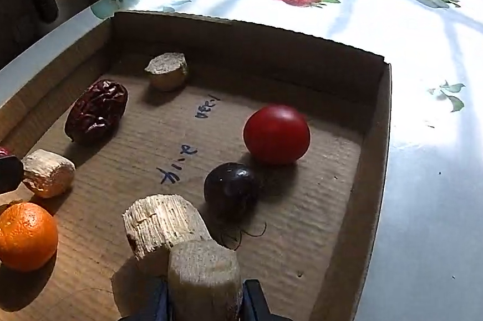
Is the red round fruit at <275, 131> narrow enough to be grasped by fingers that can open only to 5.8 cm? Yes.
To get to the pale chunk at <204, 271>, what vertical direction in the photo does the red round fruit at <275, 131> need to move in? down
